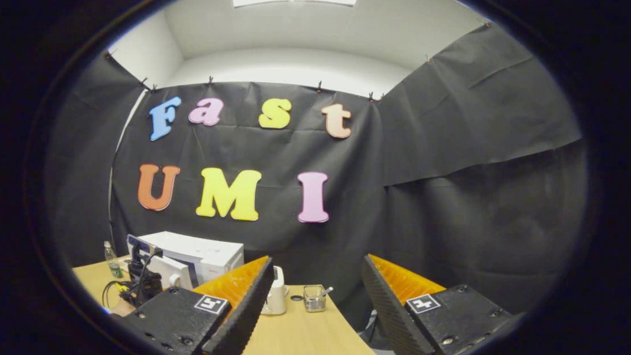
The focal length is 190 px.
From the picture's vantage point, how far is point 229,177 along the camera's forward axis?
0.936 m

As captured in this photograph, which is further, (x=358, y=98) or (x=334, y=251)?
(x=358, y=98)

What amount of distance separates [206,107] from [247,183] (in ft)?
2.142

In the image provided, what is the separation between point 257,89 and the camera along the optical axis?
1102 mm

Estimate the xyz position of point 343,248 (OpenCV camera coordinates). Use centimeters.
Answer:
(16.0, 45.0, 94.8)

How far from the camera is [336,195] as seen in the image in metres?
1.012

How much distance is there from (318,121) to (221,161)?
2.162 ft

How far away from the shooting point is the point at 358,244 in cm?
95.6

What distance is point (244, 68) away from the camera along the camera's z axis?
133.5 centimetres

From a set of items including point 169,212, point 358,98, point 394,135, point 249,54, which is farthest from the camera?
point 249,54

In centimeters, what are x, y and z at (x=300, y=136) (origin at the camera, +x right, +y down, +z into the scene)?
(-9.0, -28.0, 107.6)

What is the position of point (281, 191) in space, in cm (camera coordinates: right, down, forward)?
(-18.2, 8.6, 97.2)

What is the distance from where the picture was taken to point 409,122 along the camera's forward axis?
905 millimetres

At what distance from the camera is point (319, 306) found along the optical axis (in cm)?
53.4

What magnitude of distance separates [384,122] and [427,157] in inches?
20.39

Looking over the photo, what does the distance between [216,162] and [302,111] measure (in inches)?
25.57

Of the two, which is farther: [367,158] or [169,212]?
[367,158]

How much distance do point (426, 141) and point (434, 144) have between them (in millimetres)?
61

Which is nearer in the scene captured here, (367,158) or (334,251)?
(334,251)

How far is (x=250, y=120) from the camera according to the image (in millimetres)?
1042

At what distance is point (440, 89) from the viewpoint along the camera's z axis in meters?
0.651

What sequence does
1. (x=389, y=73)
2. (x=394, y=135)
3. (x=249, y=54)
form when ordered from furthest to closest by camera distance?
(x=389, y=73)
(x=249, y=54)
(x=394, y=135)

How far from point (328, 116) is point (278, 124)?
1.080 feet
